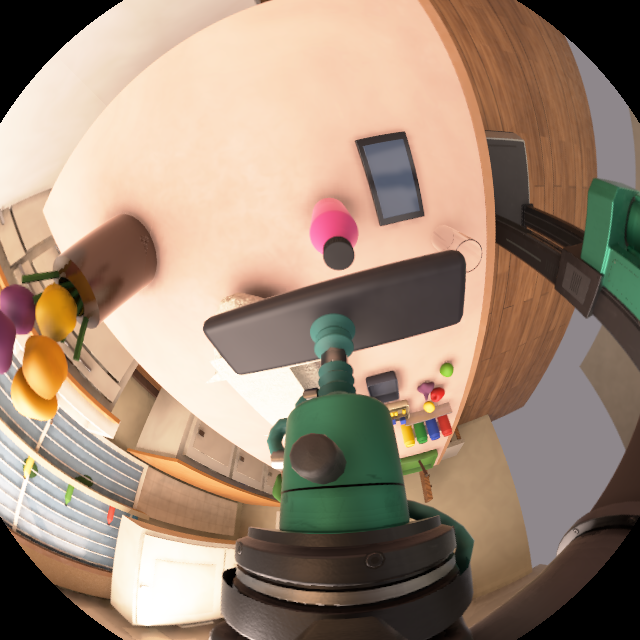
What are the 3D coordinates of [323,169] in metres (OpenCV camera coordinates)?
(0.007, -0.279, 0.356)

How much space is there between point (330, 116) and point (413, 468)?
2.19 meters

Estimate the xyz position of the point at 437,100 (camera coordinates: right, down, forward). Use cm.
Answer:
(22.8, -42.6, 24.6)

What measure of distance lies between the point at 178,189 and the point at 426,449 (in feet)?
5.81

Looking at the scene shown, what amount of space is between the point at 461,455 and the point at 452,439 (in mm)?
304

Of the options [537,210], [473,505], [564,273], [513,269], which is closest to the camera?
[564,273]

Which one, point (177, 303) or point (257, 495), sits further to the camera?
point (257, 495)

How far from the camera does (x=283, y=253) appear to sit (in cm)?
46.1

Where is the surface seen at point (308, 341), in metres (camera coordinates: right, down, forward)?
(-0.007, 0.012, 0.128)

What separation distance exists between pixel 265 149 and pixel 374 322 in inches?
15.81

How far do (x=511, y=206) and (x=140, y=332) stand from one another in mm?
1727

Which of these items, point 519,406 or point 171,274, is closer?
point 171,274

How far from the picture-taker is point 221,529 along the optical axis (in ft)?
6.69

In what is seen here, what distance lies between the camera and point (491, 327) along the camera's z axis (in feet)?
5.18

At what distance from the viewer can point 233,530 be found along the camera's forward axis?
7.276 ft

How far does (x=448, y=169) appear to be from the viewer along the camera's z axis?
337mm

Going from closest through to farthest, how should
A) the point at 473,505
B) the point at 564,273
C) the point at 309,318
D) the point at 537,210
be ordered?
the point at 309,318 → the point at 564,273 → the point at 537,210 → the point at 473,505

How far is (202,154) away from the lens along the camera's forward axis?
1.049 ft

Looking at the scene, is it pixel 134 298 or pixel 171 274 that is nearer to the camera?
pixel 171 274

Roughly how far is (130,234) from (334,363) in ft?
1.77

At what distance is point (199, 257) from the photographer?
1.503ft

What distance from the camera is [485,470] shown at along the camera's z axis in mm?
2049

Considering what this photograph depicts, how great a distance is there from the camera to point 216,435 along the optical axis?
5.894ft
